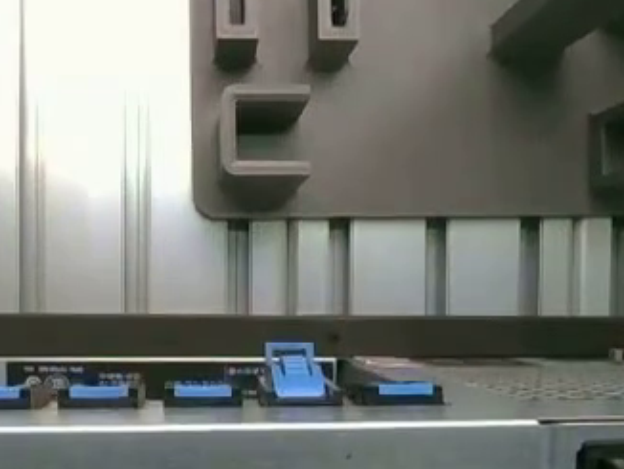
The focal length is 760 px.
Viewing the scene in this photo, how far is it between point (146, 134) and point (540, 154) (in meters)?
0.160

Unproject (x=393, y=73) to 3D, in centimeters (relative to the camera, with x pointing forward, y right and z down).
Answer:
(31.3, 3.2, -6.3)

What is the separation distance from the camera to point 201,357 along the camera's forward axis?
0.912 feet

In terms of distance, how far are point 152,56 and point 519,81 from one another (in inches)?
5.86

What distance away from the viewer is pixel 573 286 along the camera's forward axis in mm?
323

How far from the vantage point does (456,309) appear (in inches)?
12.37

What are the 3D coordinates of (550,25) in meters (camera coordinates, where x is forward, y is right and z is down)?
(0.292, 0.087, -0.075)

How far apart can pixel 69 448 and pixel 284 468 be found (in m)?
0.037

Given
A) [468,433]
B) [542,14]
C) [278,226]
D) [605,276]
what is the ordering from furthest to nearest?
[605,276]
[278,226]
[542,14]
[468,433]

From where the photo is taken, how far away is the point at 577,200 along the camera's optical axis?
0.323 metres

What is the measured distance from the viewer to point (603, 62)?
32.9 centimetres

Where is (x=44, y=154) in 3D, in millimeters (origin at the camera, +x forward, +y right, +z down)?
(294, -104, -31)

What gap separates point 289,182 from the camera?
27.8 cm

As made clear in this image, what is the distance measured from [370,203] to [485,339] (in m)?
0.070

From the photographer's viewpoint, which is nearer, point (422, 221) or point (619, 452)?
point (619, 452)

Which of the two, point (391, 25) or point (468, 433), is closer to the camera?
point (468, 433)

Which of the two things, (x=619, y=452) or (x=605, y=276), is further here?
(x=605, y=276)

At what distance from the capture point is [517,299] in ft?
1.046

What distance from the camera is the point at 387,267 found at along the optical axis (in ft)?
1.020

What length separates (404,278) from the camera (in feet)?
1.022

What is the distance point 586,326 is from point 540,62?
11.0 centimetres

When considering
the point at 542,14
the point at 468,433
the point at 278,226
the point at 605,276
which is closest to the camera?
the point at 468,433

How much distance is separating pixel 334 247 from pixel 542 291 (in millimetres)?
91
